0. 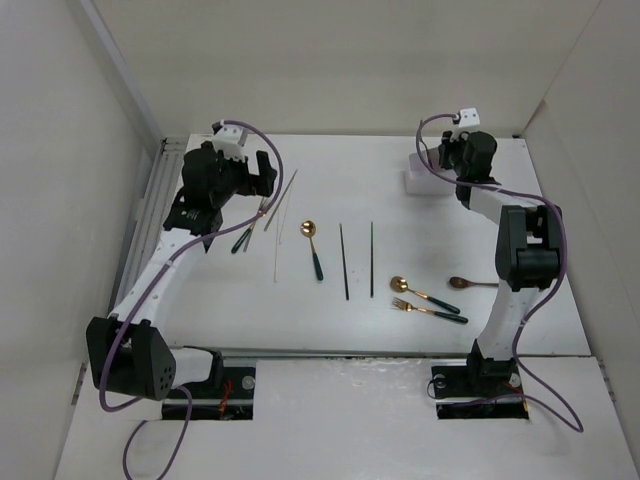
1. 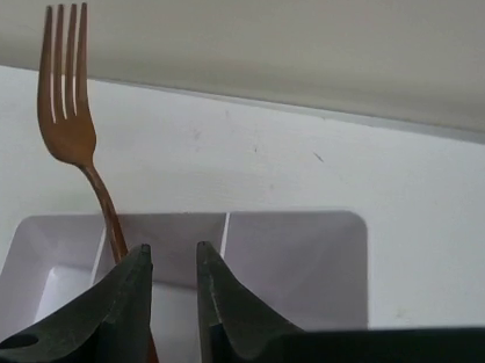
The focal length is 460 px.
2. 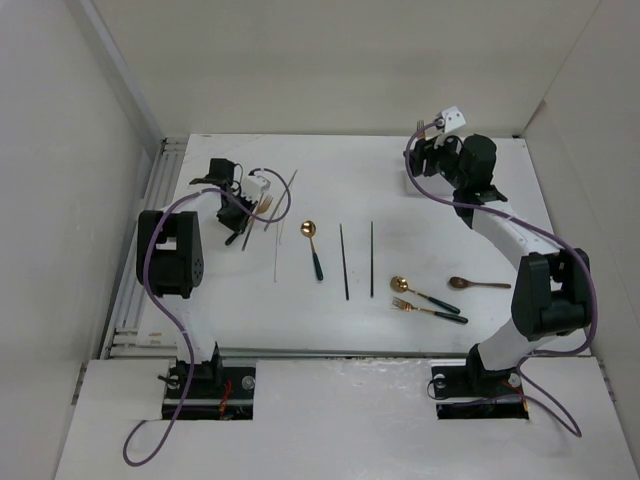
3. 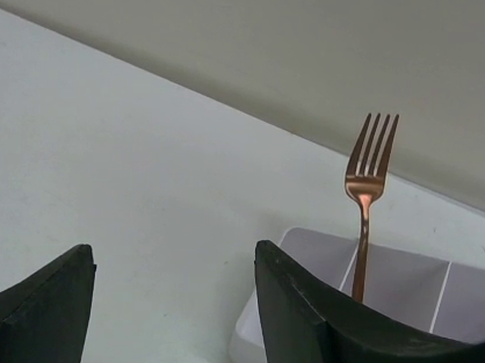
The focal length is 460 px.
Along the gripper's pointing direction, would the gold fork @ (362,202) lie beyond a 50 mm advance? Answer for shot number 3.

yes

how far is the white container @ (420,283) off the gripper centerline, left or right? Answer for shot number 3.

Roughly 156 mm to the right for the white container @ (420,283).

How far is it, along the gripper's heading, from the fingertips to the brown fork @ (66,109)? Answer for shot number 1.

Approx. 56 mm.

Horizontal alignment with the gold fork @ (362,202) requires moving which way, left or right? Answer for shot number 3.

I'd say right.

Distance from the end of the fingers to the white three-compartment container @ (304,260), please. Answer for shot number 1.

70 mm in a straight line.

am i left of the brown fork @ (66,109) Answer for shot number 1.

no

